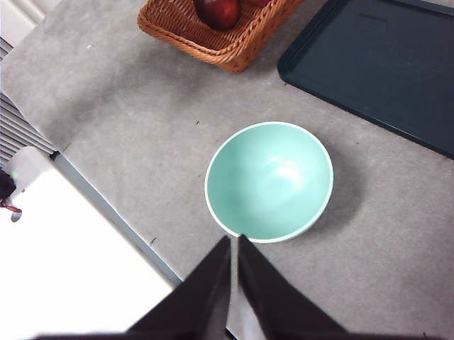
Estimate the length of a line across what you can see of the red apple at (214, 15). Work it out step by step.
Real size: about 5.7 cm
Opposite edges: (197, 15), (239, 15)
Size in pixels = 239 - 197 = 42 px
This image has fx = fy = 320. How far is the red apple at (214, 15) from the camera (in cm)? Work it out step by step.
Distance = focal length * real size / size in pixels = 320 * 5.7 / 42 = 43.4 cm
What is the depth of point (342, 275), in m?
0.29
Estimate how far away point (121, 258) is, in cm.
37.5
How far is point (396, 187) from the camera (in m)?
0.31
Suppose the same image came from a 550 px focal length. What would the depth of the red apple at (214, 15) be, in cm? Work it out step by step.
Distance = focal length * real size / size in pixels = 550 * 5.7 / 42 = 74.6 cm
